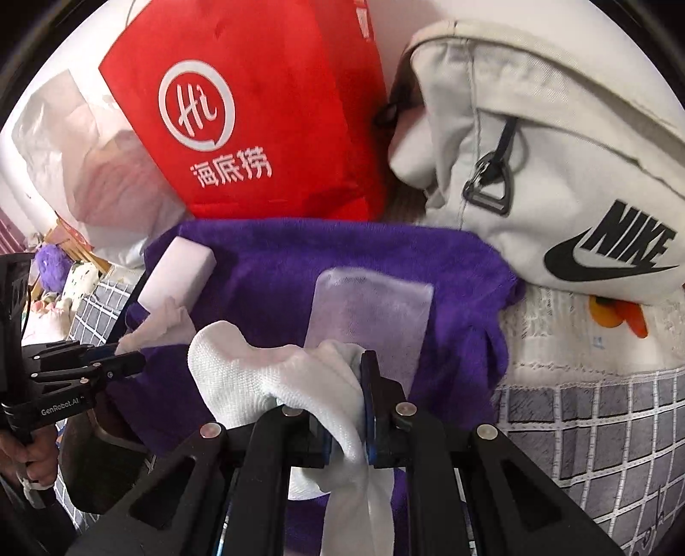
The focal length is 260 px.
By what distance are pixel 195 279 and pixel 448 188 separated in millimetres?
226

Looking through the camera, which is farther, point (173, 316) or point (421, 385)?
point (173, 316)

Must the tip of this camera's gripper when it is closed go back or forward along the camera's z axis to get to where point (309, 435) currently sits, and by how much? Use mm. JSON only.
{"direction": "back", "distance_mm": 55}

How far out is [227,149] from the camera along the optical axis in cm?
17.1

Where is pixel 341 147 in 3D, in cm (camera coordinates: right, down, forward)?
(-0.4, -9.5, 15.6)

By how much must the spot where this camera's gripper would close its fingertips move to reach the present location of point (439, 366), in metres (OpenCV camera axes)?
(0.053, 0.008, 0.017)

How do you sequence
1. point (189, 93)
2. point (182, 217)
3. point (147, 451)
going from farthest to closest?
point (182, 217), point (147, 451), point (189, 93)

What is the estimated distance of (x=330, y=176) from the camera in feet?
0.58

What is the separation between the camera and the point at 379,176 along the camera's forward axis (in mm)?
204

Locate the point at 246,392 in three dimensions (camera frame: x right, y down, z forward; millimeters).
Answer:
(-37, 37, 87)

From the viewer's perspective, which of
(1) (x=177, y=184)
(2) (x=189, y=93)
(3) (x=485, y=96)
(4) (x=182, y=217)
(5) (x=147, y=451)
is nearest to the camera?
(3) (x=485, y=96)

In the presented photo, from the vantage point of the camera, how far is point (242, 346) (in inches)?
3.97

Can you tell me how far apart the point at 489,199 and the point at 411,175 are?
0.06 metres

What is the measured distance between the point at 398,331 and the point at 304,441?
0.11 meters

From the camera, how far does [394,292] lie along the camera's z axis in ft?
0.60

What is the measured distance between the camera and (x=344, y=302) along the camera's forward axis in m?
0.19

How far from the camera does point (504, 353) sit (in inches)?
4.91

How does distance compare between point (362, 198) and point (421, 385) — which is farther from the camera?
point (362, 198)

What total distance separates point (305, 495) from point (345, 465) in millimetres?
33

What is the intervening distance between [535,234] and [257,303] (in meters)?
0.21

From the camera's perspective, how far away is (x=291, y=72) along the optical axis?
0.372 feet

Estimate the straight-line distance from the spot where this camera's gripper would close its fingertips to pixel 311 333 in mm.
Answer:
61

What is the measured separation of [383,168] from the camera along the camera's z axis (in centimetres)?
20.7

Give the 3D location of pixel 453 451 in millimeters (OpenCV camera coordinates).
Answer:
(31, 48, 64)

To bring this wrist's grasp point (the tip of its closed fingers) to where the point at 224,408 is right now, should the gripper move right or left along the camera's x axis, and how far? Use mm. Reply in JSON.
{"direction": "left", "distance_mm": 50}

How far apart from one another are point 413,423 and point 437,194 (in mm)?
163

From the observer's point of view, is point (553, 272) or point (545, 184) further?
point (553, 272)
